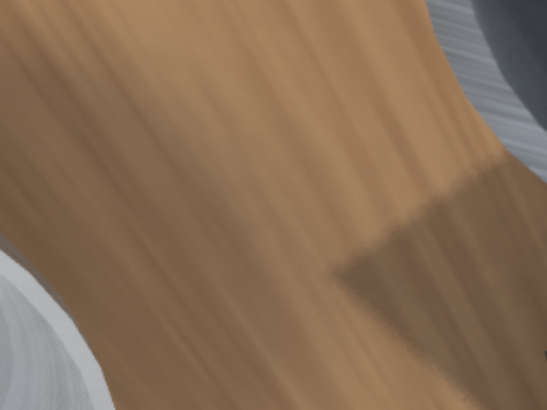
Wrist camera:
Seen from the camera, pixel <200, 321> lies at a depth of 22.7 cm.
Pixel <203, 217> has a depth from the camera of 21.4 cm.
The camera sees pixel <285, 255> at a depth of 21.9 cm.
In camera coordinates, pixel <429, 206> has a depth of 21.4 cm.
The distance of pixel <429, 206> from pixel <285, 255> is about 2.5 cm.
